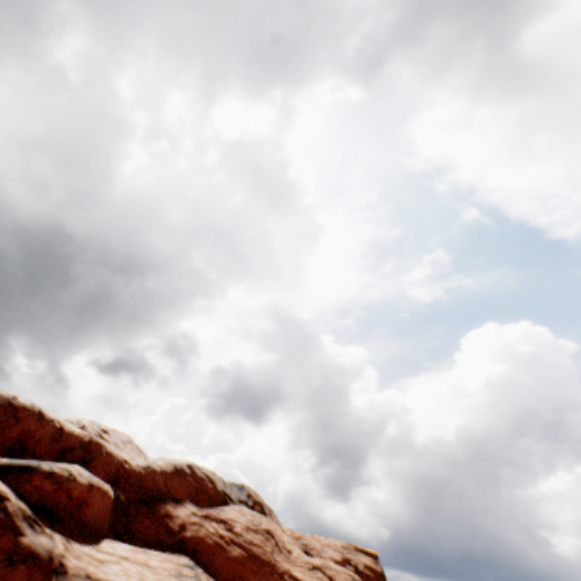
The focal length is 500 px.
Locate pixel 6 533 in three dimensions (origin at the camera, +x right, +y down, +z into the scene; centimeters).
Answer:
(-1109, 959, 1737)

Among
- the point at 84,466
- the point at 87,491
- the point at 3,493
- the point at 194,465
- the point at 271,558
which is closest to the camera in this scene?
the point at 3,493

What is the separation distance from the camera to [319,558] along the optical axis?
3680 cm

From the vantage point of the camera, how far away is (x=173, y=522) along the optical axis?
27383 millimetres

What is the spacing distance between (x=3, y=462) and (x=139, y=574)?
8.20 metres

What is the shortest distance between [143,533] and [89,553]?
6181 mm

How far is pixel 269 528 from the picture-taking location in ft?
104

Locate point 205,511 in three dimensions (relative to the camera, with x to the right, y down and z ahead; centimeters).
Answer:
(-545, 1412, 2993)

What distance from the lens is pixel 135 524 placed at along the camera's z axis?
85.8ft

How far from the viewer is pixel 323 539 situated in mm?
42567

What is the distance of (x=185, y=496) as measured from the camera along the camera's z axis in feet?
99.8

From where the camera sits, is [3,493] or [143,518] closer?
[3,493]

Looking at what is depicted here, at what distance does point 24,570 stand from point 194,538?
11674 millimetres

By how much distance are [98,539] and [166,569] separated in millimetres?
3595

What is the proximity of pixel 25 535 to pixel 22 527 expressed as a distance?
0.42 m

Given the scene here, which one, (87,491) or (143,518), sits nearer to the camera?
(87,491)

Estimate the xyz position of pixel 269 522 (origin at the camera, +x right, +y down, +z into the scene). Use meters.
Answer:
(-1.58, 15.93, 32.77)

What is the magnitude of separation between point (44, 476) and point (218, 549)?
11.1m

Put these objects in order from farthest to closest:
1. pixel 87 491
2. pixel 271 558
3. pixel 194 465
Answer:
pixel 194 465 > pixel 271 558 > pixel 87 491

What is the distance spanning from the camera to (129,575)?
1963 cm

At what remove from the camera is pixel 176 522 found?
2748cm

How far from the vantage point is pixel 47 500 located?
21.6 meters

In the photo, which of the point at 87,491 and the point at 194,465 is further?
the point at 194,465
